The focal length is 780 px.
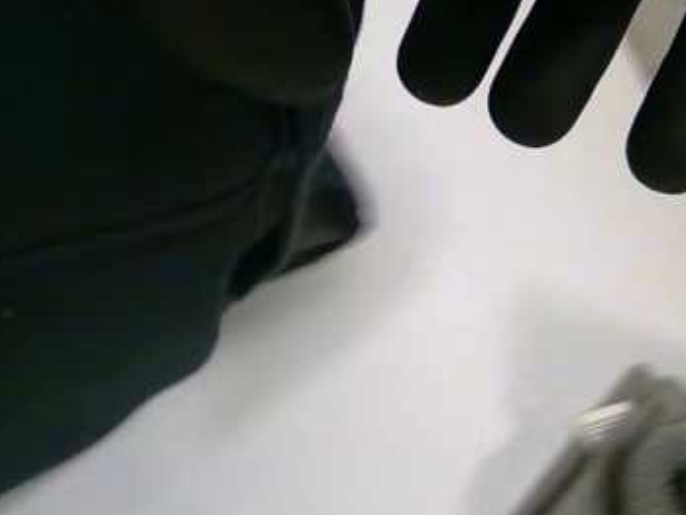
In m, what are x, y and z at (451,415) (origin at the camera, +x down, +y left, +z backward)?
(0.060, -0.042, -0.300)

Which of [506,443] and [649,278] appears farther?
[649,278]

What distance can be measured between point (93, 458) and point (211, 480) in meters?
0.034

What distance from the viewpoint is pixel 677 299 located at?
19.52 inches

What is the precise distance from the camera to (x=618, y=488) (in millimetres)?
313

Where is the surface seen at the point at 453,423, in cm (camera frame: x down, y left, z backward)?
(6.2, -4.2, -29.9)

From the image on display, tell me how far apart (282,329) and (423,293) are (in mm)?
75

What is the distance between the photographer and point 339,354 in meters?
0.271

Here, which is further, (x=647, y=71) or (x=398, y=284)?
(x=647, y=71)

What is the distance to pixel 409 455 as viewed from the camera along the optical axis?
27.8cm

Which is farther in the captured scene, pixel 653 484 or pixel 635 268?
pixel 635 268

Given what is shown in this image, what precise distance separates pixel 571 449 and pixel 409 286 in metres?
0.112

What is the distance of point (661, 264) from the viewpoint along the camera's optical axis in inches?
19.62

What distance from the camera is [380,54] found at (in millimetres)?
348

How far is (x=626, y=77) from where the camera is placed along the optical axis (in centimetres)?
58.7

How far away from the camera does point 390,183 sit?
0.322 meters

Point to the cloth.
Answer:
(52, 197)

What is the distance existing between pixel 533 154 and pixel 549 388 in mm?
136
